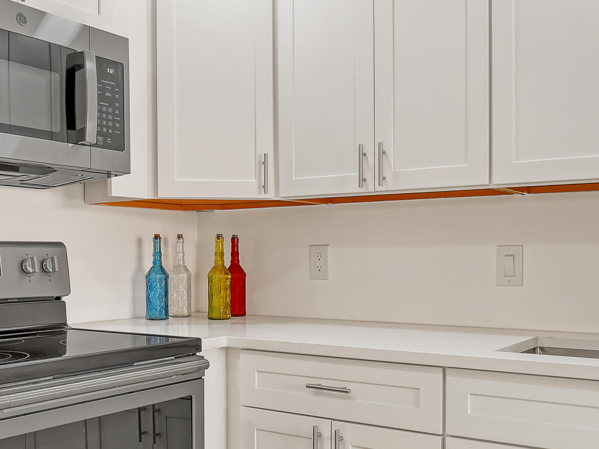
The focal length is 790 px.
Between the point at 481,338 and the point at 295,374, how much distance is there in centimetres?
53

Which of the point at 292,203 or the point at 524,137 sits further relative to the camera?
the point at 292,203

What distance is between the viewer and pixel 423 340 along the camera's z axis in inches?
84.4

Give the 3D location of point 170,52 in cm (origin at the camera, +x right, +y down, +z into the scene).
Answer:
(-41, -54, 249)

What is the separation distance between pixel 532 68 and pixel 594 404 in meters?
0.88

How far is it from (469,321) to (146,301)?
1.10 meters

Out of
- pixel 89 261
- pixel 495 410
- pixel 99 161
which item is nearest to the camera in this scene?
pixel 495 410

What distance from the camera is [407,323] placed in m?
2.59

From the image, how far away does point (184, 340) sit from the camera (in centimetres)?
204

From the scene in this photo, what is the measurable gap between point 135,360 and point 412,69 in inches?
44.5

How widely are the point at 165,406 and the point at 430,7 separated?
1316 mm

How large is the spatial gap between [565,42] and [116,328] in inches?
59.3

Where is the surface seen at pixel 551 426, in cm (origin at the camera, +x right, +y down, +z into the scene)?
(55, 45, 178)

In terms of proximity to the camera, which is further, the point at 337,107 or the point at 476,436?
the point at 337,107

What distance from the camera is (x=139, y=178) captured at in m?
2.43

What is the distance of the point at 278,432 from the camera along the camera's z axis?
2.17 metres

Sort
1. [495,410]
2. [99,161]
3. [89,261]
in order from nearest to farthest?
[495,410], [99,161], [89,261]

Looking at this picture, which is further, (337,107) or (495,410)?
(337,107)

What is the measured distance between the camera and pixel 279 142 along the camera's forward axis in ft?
8.32

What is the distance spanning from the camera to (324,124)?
2450mm

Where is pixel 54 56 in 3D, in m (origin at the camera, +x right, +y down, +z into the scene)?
(-0.66, -0.45, 2.09)

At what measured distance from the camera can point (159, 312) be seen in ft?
8.87

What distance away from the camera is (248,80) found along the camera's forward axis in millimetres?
2538
